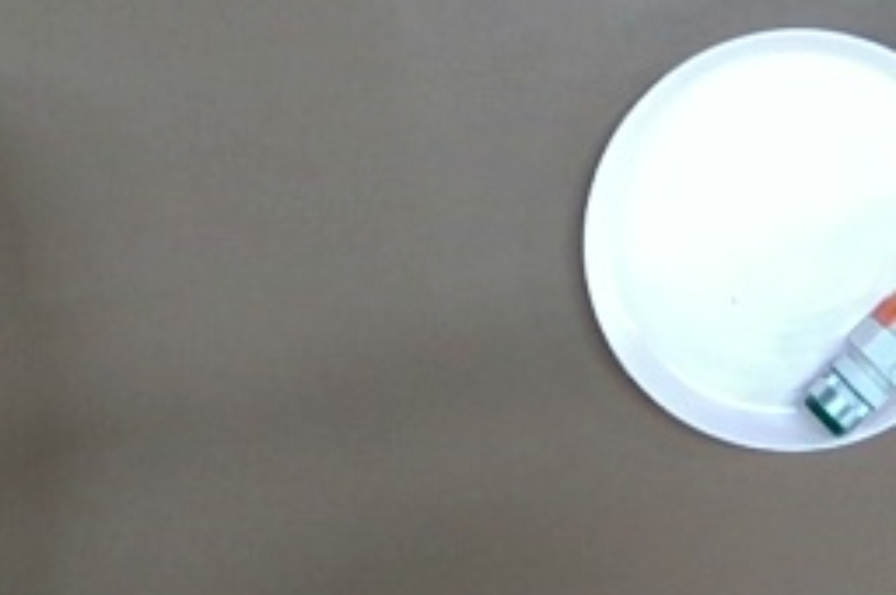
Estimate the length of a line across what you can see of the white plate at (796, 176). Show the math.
Actual size ≈ 18.5 cm
Edge pixels: (794, 29), (794, 449)
Size in the image = 449 − 29 = 420 px
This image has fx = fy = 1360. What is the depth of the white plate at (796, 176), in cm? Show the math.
Distance from the camera = focal length × actual size ÷ size in the image = 1360 × 18.5 ÷ 420 = 59.9 cm
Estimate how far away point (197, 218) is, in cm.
61.1
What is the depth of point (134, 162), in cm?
60.8
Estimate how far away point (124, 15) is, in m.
0.599
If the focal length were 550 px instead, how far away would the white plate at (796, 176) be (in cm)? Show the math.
Distance from the camera = focal length × actual size ÷ size in the image = 550 × 18.5 ÷ 420 = 24.2 cm
